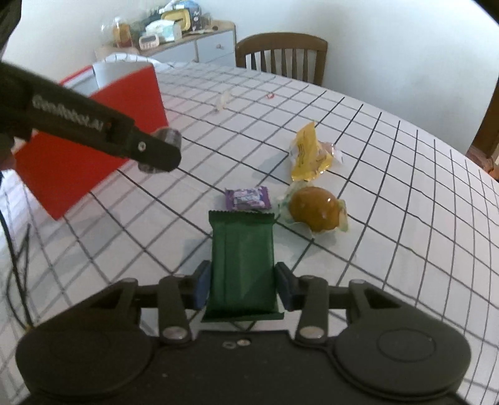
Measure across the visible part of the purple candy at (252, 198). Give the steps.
Real span ≈ 4.1 cm
Edges: (225, 202), (269, 197)
Span in the image = sqrt((269 - 225)^2 + (202 - 197)^2) = 44 px
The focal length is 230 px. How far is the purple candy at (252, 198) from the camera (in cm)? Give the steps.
Distance from the camera = focal length * real span / span in the image = 230 * 4.1 / 44 = 21.4 cm
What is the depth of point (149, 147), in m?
0.11
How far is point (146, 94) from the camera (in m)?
0.24
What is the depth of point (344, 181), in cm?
24.0
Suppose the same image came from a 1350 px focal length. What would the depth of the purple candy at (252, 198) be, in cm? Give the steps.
Distance from the camera = focal length * real span / span in the image = 1350 * 4.1 / 44 = 125.8 cm
